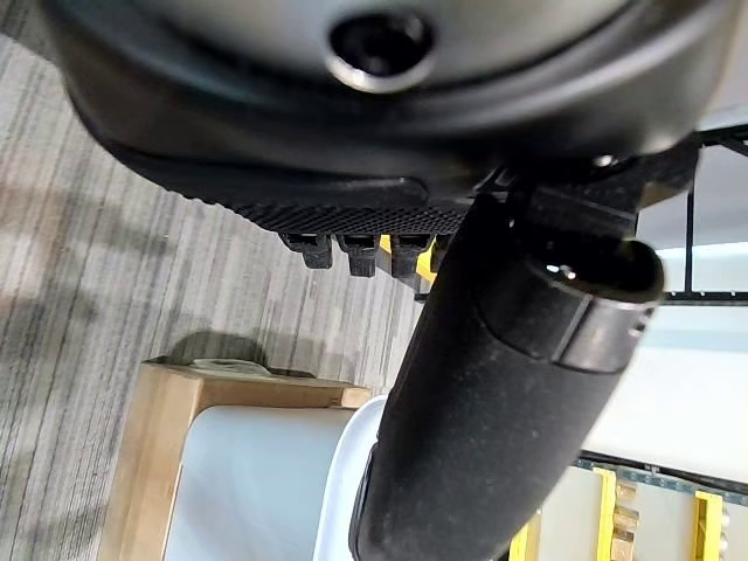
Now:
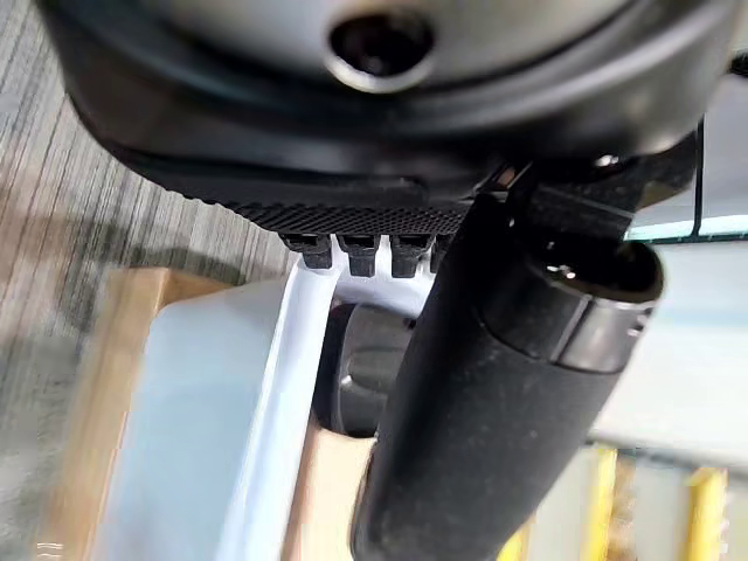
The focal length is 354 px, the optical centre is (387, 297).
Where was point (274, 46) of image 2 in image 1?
on the gripper
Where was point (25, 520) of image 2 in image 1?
out of view
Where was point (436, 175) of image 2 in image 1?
on the gripper
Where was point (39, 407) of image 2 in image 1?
[81, 498]
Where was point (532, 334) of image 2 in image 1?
on the gripper
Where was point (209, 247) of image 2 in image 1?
[229, 324]
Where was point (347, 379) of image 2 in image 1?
hidden
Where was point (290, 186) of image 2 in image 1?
on the gripper
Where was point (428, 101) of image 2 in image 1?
on the gripper
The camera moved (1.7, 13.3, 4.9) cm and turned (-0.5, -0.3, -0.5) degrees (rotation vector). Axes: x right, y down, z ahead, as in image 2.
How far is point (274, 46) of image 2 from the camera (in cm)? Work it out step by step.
Match in image 1: it moves with the camera, so can't triangulate
Estimated depth ≈ 4.5 cm
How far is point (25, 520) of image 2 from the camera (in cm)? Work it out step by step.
Match in image 1: out of view, so can't triangulate
Estimated depth ≈ 44.4 cm
